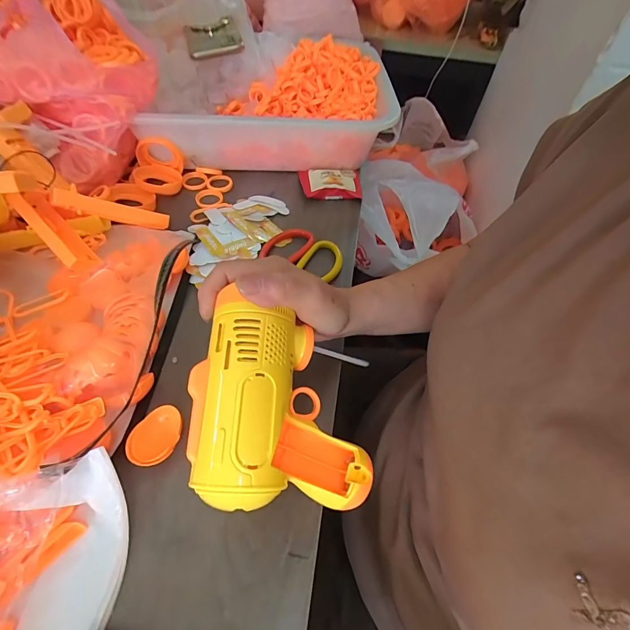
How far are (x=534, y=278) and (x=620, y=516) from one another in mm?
115

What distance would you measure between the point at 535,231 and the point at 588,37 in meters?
0.693

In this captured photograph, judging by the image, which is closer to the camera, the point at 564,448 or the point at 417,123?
the point at 564,448

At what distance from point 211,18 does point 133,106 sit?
228mm

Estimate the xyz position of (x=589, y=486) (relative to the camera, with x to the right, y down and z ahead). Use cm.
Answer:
(10.9, 6.8, 14.0)

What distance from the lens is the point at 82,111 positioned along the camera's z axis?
0.399 metres

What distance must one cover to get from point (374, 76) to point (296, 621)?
2.057 feet

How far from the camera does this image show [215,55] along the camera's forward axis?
48.1 centimetres

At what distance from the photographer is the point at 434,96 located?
89.1 cm

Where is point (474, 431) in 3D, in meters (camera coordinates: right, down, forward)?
(0.088, 0.064, 0.195)

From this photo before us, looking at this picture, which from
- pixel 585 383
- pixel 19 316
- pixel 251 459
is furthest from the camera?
pixel 19 316

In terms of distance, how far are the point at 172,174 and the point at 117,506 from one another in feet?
1.331

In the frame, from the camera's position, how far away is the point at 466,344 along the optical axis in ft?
0.727

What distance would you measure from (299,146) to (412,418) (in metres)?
0.361

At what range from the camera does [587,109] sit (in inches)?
9.35

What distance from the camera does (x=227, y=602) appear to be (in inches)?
9.23

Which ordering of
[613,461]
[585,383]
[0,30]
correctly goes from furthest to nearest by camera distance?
[0,30], [585,383], [613,461]

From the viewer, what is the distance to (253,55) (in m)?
0.524

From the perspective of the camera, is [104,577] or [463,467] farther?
[104,577]

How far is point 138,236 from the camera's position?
1.284 ft

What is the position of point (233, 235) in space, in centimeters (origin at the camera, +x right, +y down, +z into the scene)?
(-9.5, -9.2, 41.1)

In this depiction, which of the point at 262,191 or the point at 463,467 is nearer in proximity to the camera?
the point at 463,467

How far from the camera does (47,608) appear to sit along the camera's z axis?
227mm
